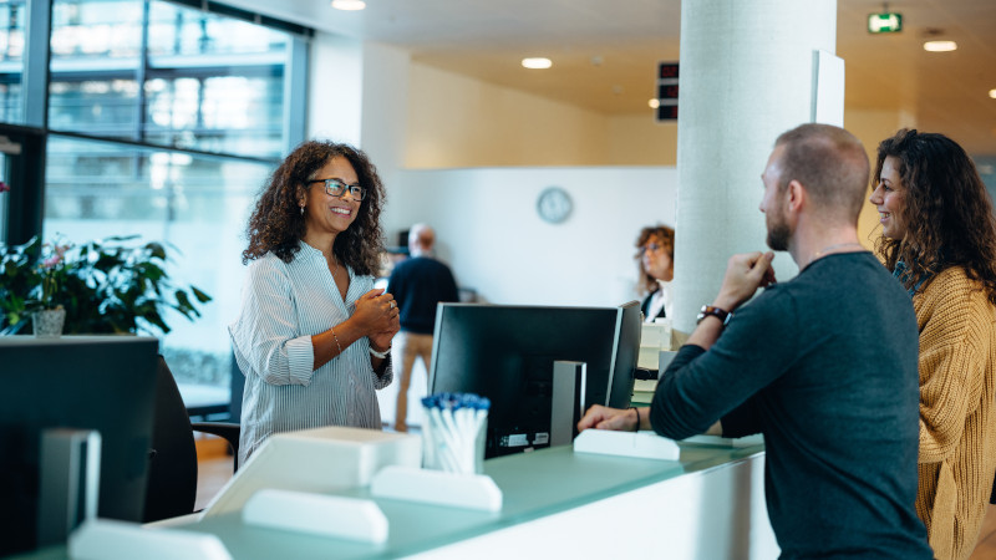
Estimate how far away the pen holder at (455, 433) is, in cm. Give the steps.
Edges: (455, 393), (456, 473)
Physical size ≈ 12.8 cm
Size in the image = √((456 - 455)² + (473 - 393)²) = 80 px
Focal length ≈ 1050 px
Distance from the camera = focal length · physical size / size in the image = 1050 · 12.8 / 80 = 168.0 cm
